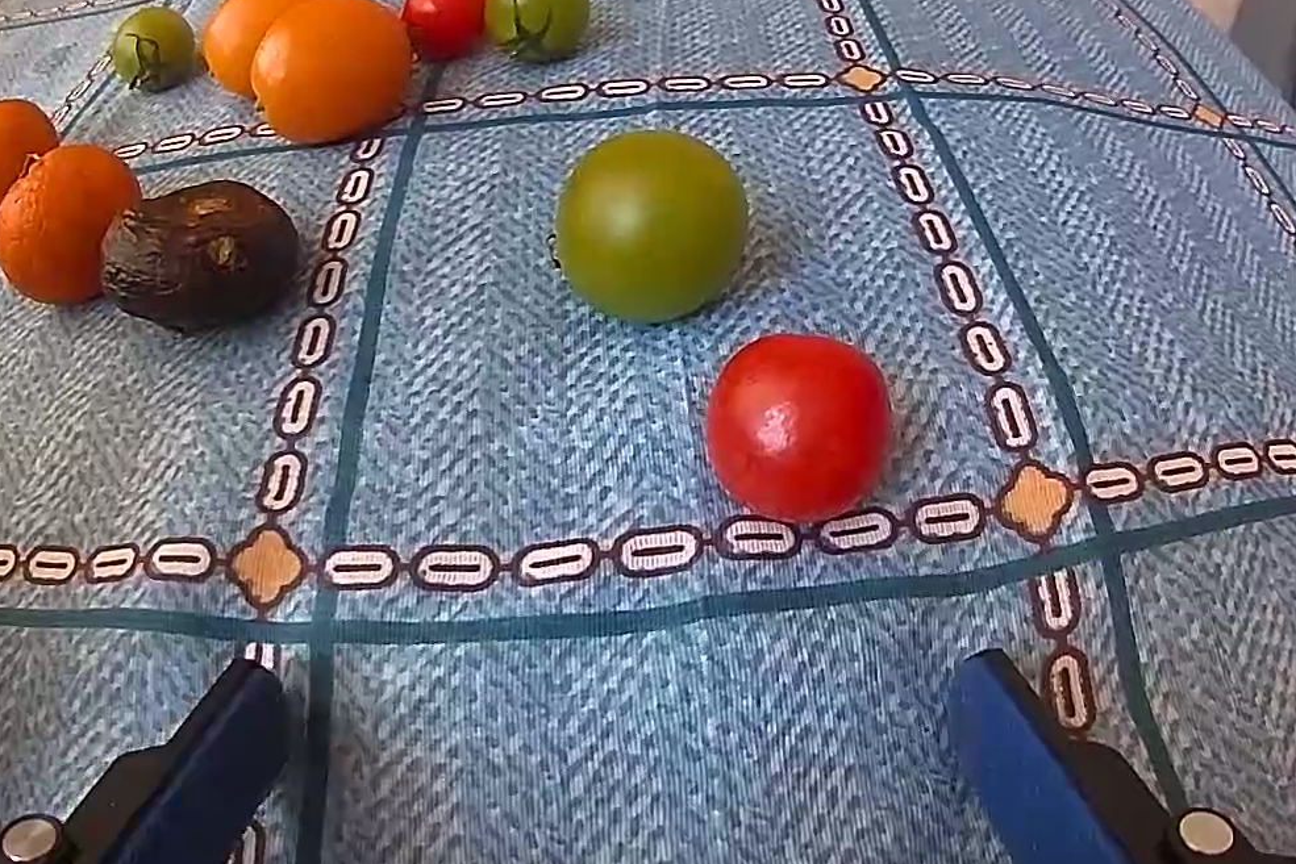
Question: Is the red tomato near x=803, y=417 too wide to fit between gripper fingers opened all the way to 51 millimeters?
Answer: nope

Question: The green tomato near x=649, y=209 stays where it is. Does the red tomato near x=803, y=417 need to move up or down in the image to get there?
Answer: up

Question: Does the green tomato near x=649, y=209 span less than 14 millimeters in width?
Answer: nope

